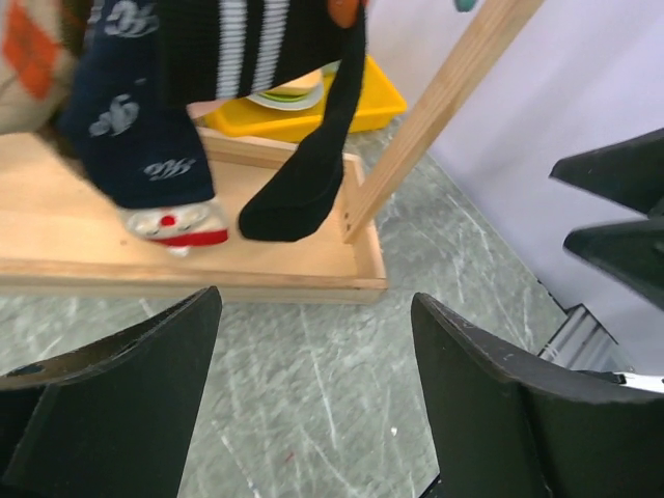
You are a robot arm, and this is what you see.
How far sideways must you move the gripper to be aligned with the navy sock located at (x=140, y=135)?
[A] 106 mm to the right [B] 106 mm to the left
B
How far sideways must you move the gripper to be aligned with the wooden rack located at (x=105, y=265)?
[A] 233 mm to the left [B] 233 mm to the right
A
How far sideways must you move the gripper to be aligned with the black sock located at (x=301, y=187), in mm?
13 mm to the left
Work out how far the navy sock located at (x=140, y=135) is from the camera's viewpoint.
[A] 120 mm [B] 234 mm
B
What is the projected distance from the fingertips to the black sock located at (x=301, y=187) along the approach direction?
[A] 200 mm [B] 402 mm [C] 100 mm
C
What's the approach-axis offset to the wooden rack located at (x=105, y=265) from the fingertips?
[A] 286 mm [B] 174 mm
B
